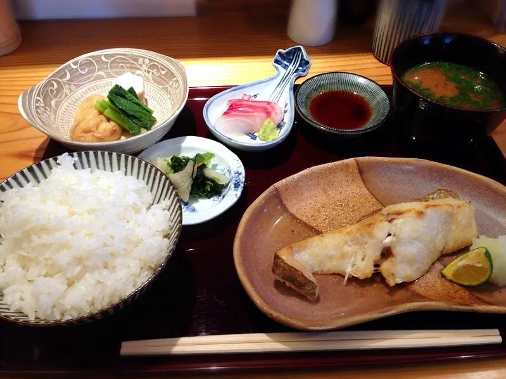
Estimate how far from the lens the small round soy sauce dish at (342,104) is. (Unit: centimetres) Round it. Digits only.
50
Which would need a longer box to fit in, the wooden chopsticks or the grilled fish fillet?
wooden chopsticks
For real, which is bigger: the small round soy sauce dish at (342,104) or the patterned ceramic bowl at (99,80)?
patterned ceramic bowl
How far does the camera sit from the wooden chopsticks in centimetres? Round it. Digits only.
35
